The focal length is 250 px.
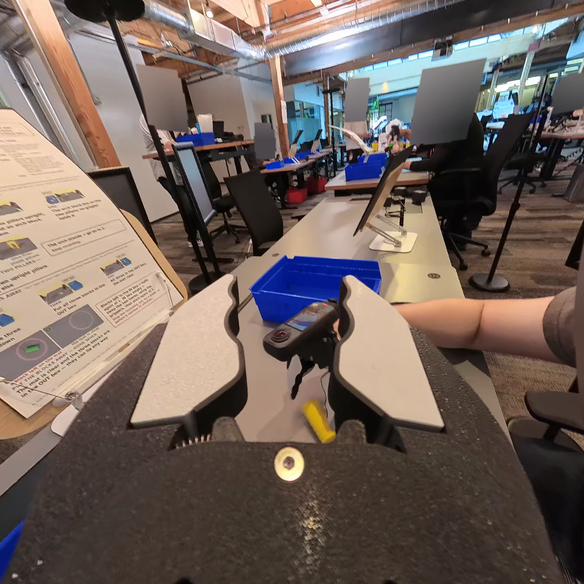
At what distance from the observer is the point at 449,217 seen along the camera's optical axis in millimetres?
2028

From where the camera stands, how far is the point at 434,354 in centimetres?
8.0

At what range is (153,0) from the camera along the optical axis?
9.883 ft

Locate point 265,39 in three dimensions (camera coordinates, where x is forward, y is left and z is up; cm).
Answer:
(489.2, 53.1, 503.1)

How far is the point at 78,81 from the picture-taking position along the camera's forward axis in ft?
7.142

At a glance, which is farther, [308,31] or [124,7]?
[308,31]

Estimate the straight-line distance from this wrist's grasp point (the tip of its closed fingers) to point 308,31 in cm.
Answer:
648.7

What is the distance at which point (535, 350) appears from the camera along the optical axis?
38.3 centimetres

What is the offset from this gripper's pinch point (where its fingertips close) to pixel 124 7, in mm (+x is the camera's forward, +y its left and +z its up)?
(1254, 956, 1616)

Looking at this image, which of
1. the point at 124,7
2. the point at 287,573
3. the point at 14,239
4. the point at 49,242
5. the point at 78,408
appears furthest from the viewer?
the point at 124,7

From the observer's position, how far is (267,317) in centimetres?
64.9

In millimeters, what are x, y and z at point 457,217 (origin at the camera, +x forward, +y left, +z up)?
(1995, -1346, 608)

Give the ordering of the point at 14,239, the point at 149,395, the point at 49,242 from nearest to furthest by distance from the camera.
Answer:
1. the point at 149,395
2. the point at 14,239
3. the point at 49,242

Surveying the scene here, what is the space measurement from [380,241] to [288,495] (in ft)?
3.793

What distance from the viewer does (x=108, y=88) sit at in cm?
407.7

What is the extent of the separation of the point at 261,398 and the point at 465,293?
74.90 inches

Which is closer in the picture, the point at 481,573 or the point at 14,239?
the point at 481,573

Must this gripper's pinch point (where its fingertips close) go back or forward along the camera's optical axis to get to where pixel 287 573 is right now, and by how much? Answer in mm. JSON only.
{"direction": "back", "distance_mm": 107}

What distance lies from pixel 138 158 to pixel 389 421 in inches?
237.56

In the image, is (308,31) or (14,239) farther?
(308,31)

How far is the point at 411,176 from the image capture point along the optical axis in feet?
6.028

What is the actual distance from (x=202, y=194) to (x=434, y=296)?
0.984 m

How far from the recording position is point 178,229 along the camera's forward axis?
442.8cm

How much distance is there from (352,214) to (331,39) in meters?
5.285

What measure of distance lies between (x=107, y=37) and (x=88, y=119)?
293.0cm

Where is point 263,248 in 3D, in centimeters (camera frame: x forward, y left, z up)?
(141.2, 16.6, 25.1)

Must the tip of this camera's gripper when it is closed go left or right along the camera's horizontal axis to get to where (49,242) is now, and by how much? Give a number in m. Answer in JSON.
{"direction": "left", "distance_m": 0.363}
